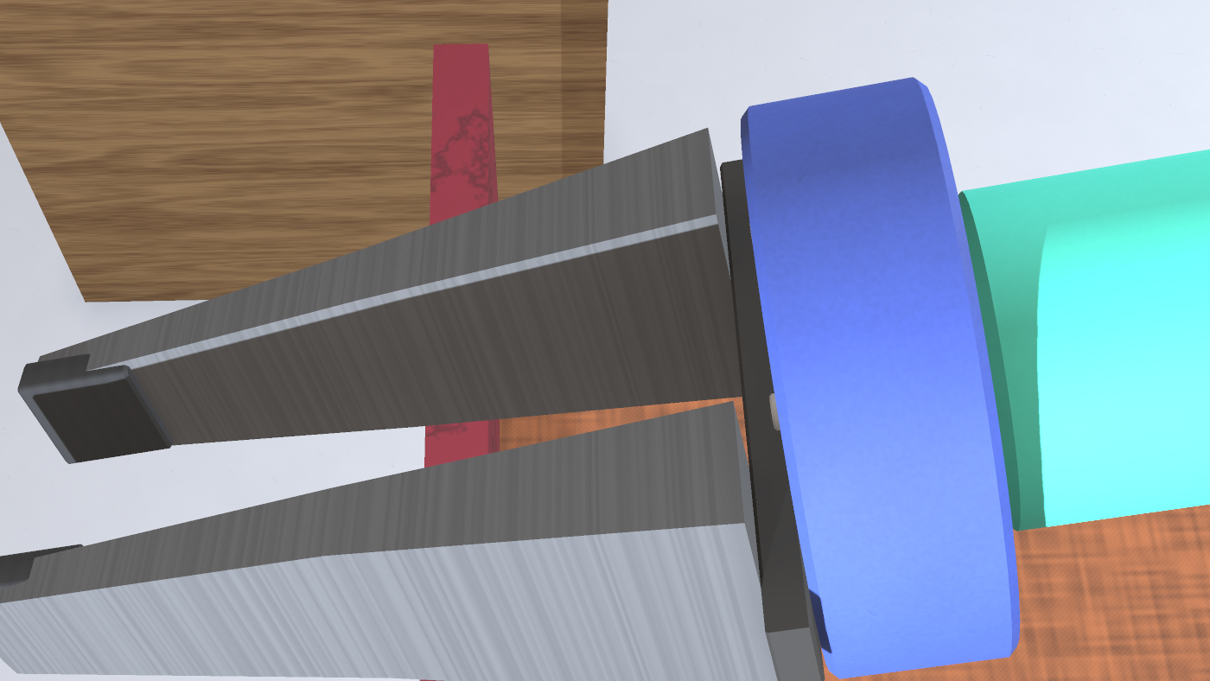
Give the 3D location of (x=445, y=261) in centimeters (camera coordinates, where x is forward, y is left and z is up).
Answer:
(25.5, 2.4, 1.2)

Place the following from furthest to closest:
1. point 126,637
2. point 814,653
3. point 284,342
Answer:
point 284,342, point 126,637, point 814,653

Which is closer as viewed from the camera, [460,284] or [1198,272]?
[1198,272]

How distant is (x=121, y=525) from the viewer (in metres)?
1.543

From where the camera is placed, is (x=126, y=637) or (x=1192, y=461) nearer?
(x=1192, y=461)

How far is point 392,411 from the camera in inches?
10.77

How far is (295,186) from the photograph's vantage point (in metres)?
1.502

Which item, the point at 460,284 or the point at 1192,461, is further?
the point at 460,284

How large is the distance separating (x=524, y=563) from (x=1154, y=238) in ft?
0.299

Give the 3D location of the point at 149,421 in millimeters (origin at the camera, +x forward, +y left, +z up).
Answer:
(272, 73, -13)

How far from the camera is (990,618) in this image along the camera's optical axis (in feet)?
0.705

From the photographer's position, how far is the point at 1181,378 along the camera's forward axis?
0.214 meters

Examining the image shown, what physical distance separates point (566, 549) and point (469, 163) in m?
0.390

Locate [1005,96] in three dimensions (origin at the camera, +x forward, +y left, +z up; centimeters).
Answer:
(181.3, -43.0, 26.2)

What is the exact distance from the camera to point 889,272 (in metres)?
0.204

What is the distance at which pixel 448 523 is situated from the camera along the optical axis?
219 millimetres

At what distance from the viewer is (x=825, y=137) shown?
0.218 m

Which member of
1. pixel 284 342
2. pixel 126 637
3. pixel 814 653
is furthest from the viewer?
pixel 284 342

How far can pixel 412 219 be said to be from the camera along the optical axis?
1554mm

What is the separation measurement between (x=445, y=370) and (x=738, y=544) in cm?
7.5

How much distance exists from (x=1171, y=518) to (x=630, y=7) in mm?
1309

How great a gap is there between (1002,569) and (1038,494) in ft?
0.064

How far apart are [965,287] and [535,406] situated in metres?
0.091
